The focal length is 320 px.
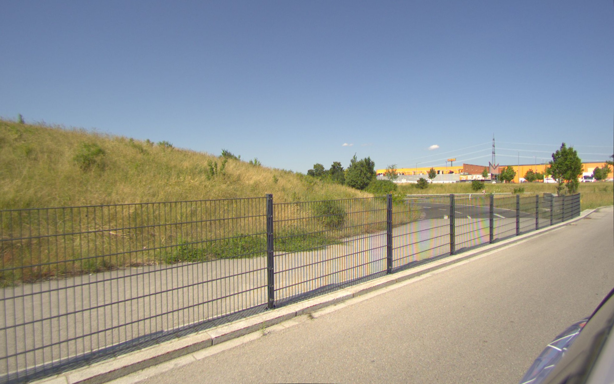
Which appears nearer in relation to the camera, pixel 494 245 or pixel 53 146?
pixel 494 245

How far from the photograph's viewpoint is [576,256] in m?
7.28

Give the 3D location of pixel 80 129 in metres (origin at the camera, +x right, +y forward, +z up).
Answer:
(-14.94, 21.34, 3.83)

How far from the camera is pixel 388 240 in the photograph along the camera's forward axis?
10853 millimetres

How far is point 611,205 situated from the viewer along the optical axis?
2376 cm

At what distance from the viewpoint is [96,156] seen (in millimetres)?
15109

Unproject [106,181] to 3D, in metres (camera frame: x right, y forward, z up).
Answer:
(-7.93, 12.81, 0.24)

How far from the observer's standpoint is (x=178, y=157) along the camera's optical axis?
2156cm

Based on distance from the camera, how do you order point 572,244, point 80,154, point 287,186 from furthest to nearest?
1. point 287,186
2. point 80,154
3. point 572,244

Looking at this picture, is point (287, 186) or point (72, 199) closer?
point (72, 199)

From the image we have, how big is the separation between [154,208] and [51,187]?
3.20 m

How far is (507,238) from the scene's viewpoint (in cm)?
964

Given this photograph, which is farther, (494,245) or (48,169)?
(48,169)

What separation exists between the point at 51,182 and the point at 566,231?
19176 mm

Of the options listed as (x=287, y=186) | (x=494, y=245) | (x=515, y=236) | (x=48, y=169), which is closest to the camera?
(x=494, y=245)

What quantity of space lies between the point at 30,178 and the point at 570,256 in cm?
1685

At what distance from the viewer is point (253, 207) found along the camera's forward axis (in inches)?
581

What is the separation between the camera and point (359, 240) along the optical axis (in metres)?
11.0

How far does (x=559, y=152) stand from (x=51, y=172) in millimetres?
39302

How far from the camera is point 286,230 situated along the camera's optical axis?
1064 centimetres

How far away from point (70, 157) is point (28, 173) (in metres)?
1.48

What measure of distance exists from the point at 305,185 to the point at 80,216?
14322mm

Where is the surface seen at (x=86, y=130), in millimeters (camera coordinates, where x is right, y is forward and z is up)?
(-14264, 20966, 3651)
